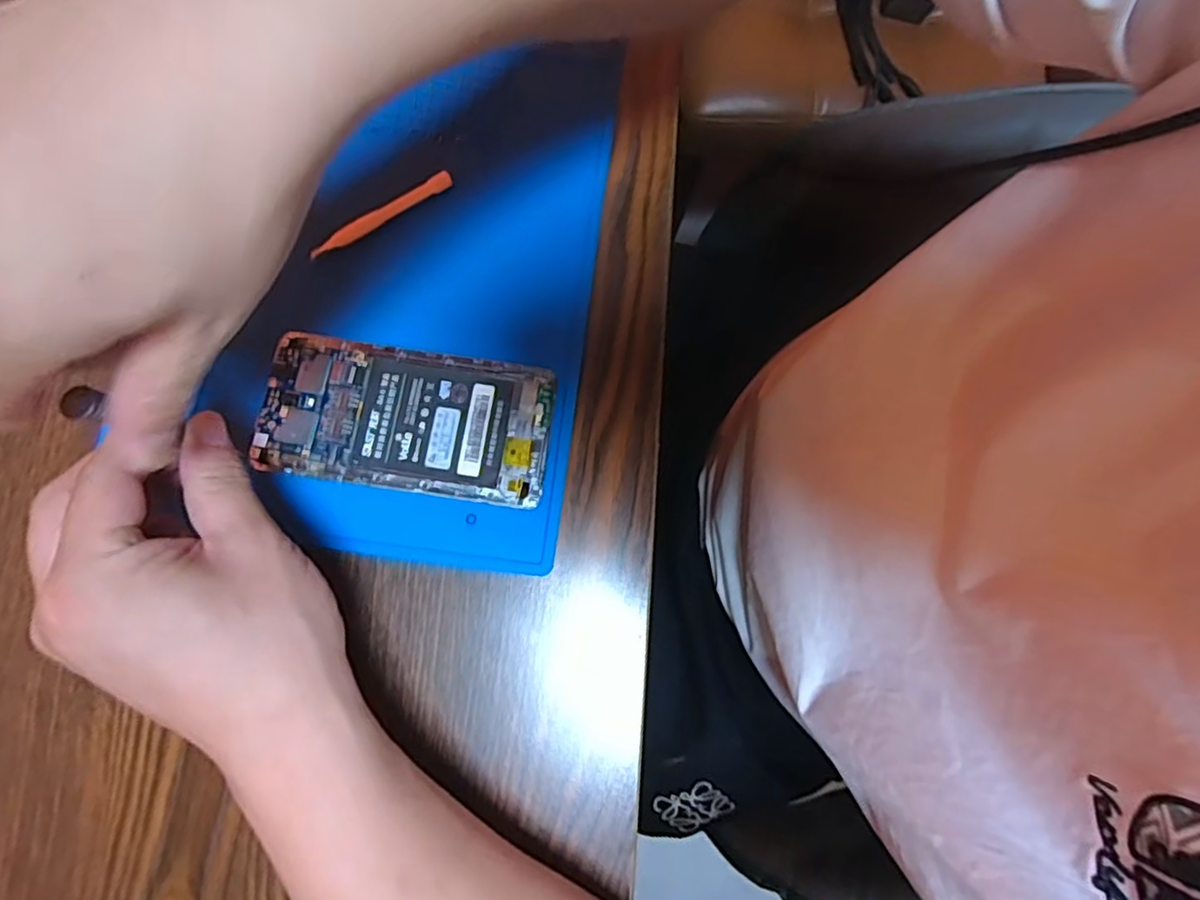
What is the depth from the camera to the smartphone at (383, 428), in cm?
31.1
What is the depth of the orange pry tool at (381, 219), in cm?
33.5
